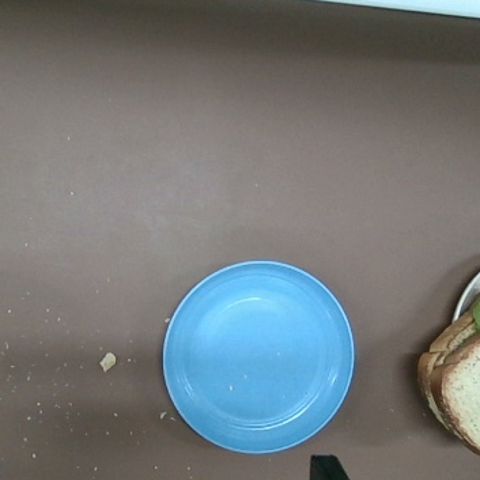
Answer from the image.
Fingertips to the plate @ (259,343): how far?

Close to 0.398 meters.

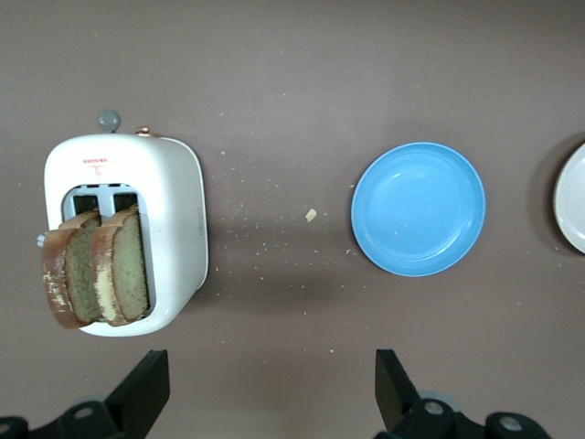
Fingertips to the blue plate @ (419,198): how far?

Close to 0.424 meters.

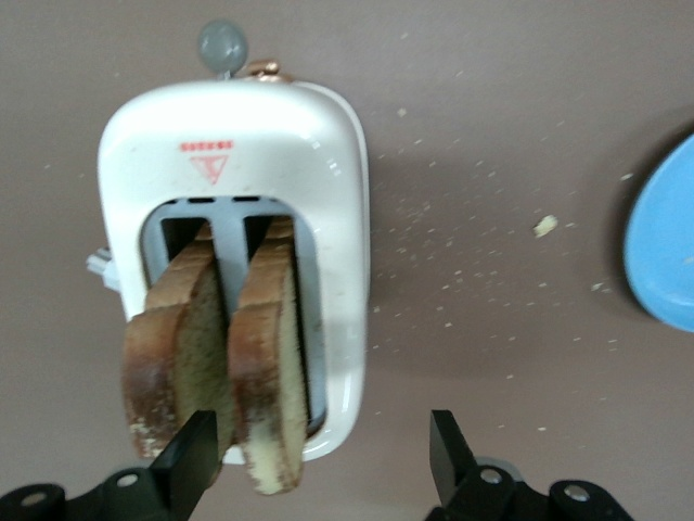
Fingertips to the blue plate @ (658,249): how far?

Close to 0.348 meters.

